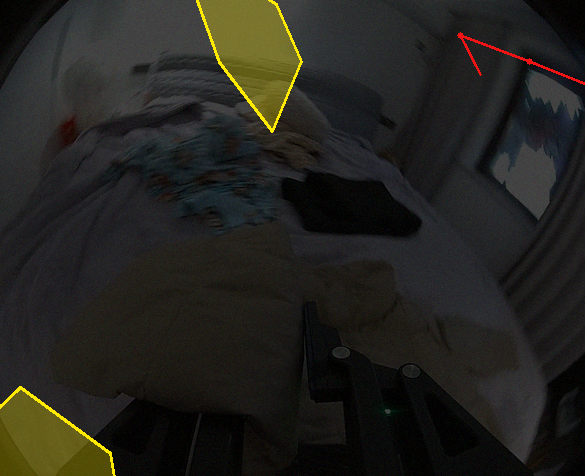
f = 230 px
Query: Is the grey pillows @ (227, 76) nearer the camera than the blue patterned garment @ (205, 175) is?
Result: no
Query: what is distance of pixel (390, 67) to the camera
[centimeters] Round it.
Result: ~125 cm
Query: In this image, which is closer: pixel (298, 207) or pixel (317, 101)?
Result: pixel (298, 207)
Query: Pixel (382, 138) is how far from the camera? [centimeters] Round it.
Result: ~176 cm
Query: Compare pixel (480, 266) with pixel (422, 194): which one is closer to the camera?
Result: pixel (480, 266)
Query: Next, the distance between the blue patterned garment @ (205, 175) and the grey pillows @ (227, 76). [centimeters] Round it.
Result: ~98 cm
